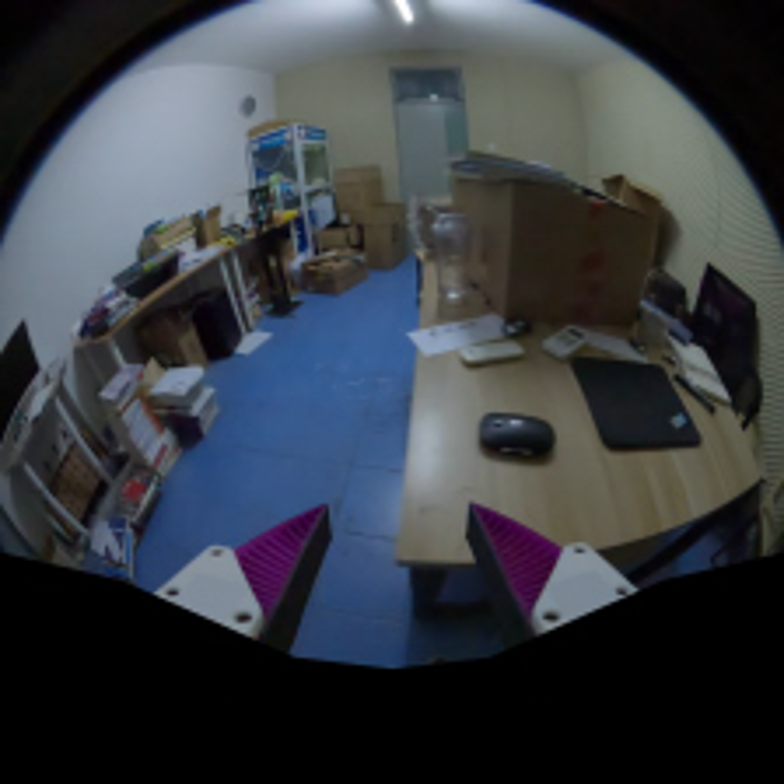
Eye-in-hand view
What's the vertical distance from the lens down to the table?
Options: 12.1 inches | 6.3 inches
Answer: 12.1 inches
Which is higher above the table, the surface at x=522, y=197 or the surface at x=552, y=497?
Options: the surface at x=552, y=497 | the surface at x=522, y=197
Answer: the surface at x=522, y=197
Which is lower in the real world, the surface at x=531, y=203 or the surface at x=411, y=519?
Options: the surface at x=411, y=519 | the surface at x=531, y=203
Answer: the surface at x=411, y=519
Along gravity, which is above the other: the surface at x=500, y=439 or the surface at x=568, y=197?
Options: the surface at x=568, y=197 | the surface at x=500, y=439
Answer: the surface at x=568, y=197
